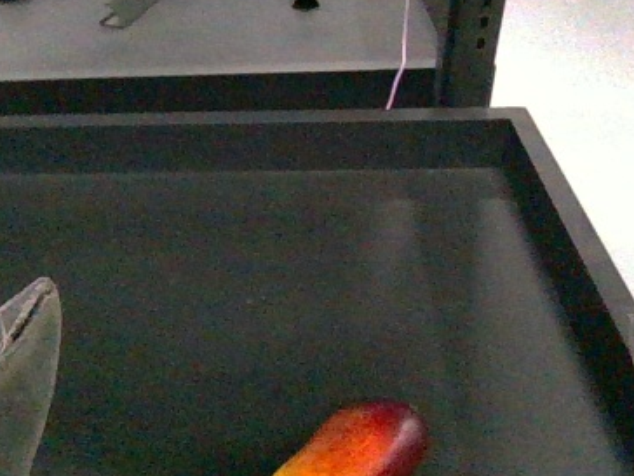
The approach depth from the fingertips to the red-orange mango at (349, 468) is about 9 inches.
From the hand's current position, the red-orange mango at (349, 468) is to the right.
In the eye-in-hand camera, the up/down gap between the gripper's aim and the red-orange mango at (349, 468) is 14 inches down.
